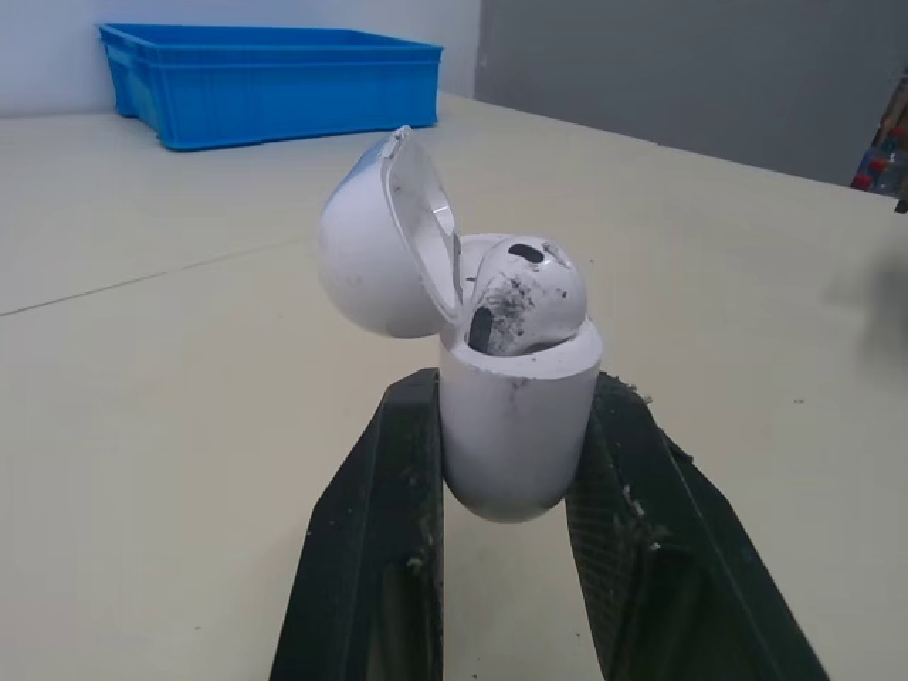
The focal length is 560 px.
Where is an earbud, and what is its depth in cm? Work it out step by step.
Position in the image: (528, 305)
Opposite edges: (527, 237), (527, 353)
Apparent size = 353 − 237 = 116 px
Actual size ≈ 1.4 cm
Distance from the camera = focal length × actual size / apparent size = 560 × 1.4 / 116 = 6.8 cm
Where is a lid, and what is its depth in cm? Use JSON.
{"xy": [389, 244], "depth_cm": 6.3}
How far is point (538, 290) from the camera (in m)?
0.064
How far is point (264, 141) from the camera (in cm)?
50.0
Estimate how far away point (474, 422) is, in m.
0.068
